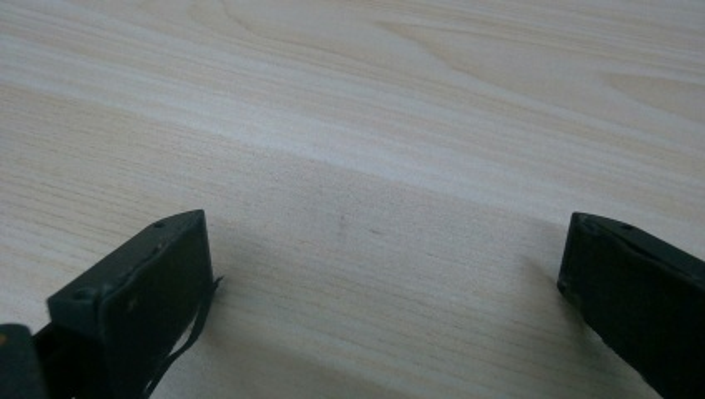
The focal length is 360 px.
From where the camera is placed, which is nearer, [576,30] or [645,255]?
[645,255]

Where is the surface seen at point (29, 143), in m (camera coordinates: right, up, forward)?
(-0.109, 0.019, 0.122)

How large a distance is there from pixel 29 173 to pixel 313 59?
103 mm

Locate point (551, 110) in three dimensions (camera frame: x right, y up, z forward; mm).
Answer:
(71, 32, 128)

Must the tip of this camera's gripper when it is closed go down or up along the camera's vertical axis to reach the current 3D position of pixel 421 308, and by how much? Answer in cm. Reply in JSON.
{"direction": "down", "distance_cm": 2.3}

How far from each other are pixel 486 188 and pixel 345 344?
0.209ft

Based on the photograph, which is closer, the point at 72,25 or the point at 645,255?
the point at 645,255

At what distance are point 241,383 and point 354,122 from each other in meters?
0.09

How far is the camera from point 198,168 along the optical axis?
0.12 meters

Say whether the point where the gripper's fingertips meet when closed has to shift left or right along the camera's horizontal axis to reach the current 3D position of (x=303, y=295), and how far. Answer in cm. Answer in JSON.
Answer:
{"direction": "left", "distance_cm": 2.2}

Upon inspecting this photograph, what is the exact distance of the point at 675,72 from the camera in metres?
0.14

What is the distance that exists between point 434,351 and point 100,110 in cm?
13.6

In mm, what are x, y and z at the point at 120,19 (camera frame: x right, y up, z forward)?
(-97, 75, 150)

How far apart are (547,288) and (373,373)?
0.176 feet

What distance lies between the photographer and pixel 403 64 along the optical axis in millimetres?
138

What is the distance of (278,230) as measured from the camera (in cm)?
10.8

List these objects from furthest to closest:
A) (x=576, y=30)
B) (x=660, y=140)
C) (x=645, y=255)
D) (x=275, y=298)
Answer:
(x=576, y=30) → (x=660, y=140) → (x=275, y=298) → (x=645, y=255)

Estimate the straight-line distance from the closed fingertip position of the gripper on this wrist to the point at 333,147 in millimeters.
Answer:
29

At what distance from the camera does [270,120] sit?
0.13m

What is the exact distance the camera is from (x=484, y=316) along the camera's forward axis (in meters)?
0.10

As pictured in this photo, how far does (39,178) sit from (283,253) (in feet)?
0.28

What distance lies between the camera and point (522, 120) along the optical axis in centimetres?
12.6

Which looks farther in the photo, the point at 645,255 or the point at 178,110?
the point at 178,110

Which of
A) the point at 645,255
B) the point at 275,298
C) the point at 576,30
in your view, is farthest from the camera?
the point at 576,30

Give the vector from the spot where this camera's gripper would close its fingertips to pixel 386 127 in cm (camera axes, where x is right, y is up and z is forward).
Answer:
(0.3, 3.1, 1.2)

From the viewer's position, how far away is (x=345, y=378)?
90 mm

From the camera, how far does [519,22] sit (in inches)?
5.85
